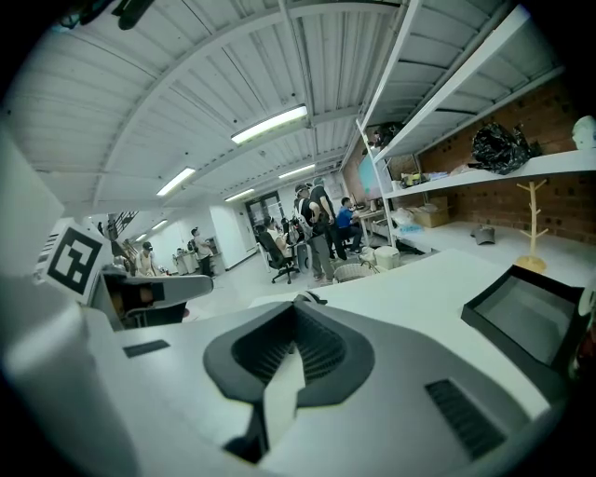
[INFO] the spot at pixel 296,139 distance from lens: 2.95 m
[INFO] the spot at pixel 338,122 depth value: 2.57 m
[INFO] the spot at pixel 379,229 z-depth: 3.20 m
